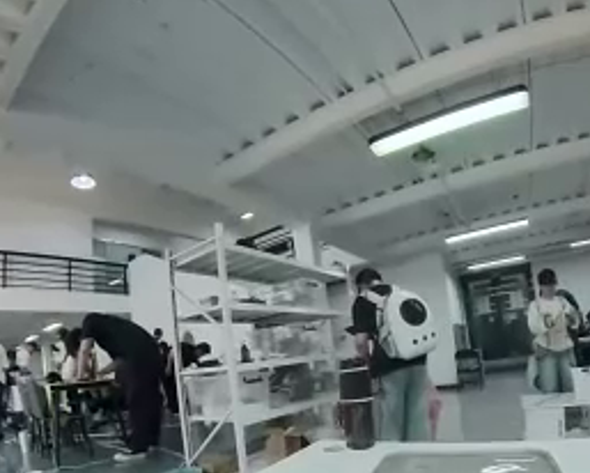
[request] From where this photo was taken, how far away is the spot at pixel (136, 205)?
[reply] About 8.48 m
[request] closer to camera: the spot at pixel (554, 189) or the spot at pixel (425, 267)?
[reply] The spot at pixel (554, 189)
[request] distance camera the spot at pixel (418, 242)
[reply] About 5.83 m
